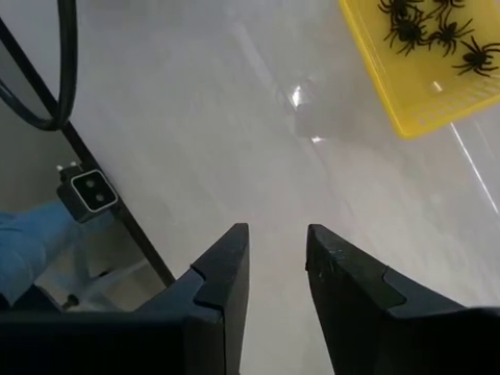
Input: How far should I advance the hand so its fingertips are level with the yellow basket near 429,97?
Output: 0.192 m
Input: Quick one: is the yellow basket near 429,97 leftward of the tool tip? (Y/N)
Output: N
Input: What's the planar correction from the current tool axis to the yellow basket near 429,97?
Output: right: 0.135 m / up: 0.026 m
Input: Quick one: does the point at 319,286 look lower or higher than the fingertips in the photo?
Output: lower
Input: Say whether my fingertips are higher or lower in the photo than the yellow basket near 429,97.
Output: lower
